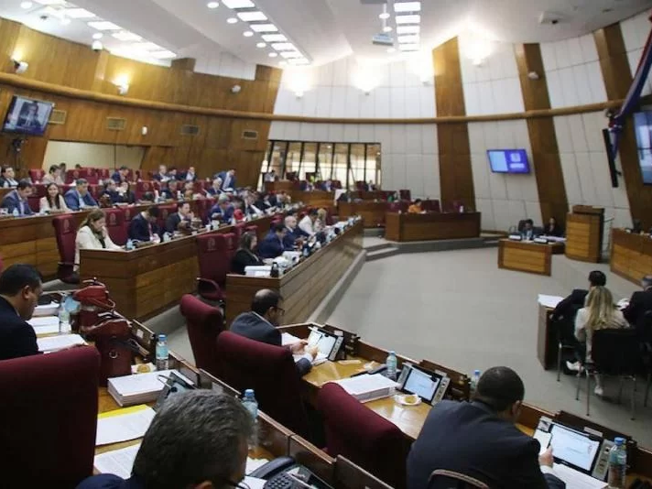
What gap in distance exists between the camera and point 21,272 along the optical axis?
252cm

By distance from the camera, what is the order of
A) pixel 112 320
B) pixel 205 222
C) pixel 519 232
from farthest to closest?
pixel 519 232 > pixel 205 222 > pixel 112 320

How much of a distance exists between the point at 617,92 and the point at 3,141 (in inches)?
496

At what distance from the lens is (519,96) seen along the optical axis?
14512mm

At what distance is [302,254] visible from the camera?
6.69 meters

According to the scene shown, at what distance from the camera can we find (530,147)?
47.9ft

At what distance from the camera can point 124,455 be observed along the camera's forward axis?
82.5 inches

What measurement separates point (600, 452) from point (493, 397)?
660 millimetres

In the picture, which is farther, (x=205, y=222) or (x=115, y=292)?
(x=205, y=222)

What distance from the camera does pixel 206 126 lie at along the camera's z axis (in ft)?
52.6

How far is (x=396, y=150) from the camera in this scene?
1719 centimetres

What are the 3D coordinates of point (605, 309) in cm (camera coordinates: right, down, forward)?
(241, 56, 478)

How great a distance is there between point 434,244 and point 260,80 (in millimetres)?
7282

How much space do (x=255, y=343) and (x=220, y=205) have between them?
264 inches

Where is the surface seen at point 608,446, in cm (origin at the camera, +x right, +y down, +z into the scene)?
(117, 84, 230)

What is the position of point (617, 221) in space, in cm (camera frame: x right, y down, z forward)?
(635, -51, 1208)

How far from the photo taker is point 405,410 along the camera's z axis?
2.82m

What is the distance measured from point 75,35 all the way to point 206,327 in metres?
10.7

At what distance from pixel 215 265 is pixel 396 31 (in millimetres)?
9128

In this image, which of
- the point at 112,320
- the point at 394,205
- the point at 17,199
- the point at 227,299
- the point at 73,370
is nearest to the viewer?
the point at 73,370

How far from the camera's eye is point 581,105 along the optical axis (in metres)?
12.6

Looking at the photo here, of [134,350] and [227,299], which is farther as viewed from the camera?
[227,299]

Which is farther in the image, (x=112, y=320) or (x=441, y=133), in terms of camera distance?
(x=441, y=133)
